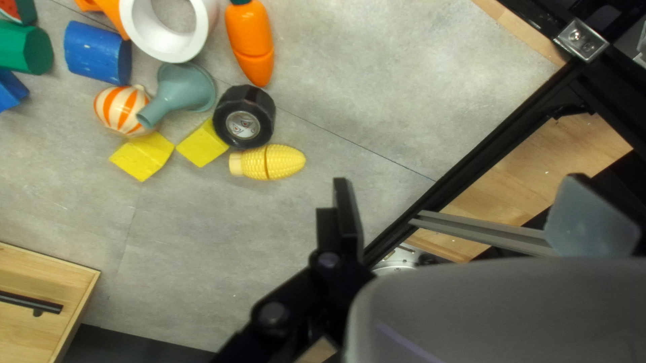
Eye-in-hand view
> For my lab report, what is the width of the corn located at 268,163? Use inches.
Around 1.4 in, I'd say.
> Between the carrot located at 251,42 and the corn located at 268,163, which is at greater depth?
The corn, I'd say.
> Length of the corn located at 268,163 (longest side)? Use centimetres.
That's around 7.9 cm.
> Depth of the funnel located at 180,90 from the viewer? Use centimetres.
It's 32.0 cm away.
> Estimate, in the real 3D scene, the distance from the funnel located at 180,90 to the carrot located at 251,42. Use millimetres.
Close to 85 mm.
